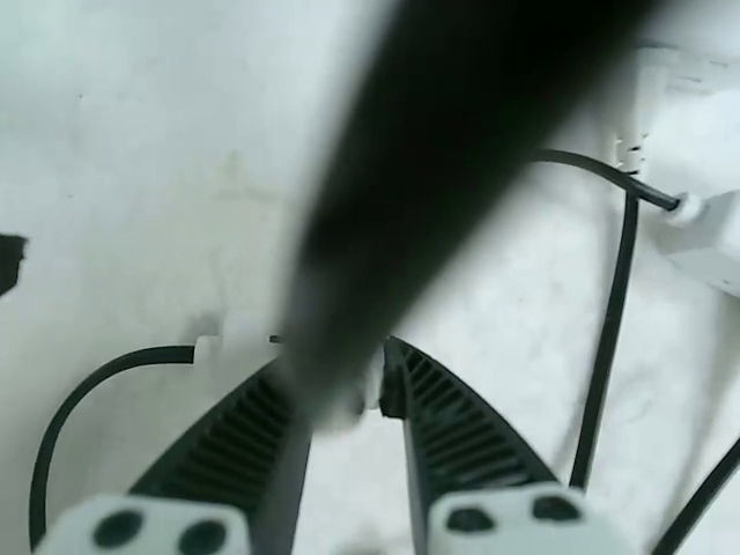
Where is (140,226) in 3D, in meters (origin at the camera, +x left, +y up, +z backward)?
(0.073, 0.016, -0.159)

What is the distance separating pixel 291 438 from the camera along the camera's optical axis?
0.099 metres

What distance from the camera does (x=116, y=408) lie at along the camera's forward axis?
0.155 metres

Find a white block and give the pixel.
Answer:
(705, 249)

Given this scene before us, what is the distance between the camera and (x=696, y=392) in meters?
0.168

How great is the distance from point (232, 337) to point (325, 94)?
8.1cm

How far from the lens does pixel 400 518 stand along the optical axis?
6.24 inches

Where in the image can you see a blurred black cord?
(463, 127)

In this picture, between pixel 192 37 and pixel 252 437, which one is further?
pixel 192 37

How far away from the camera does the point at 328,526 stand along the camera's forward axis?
157mm

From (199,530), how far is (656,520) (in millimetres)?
151

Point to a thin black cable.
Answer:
(612, 337)

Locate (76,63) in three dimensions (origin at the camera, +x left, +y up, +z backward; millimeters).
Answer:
(94, 66, -161)

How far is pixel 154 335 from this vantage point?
6.18 inches

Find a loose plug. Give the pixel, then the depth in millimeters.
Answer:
[208,343], 157 millimeters

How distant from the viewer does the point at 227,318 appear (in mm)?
159

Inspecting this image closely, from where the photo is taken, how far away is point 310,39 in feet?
0.548

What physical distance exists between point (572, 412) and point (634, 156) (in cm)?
8.2

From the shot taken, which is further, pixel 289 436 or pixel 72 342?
pixel 72 342
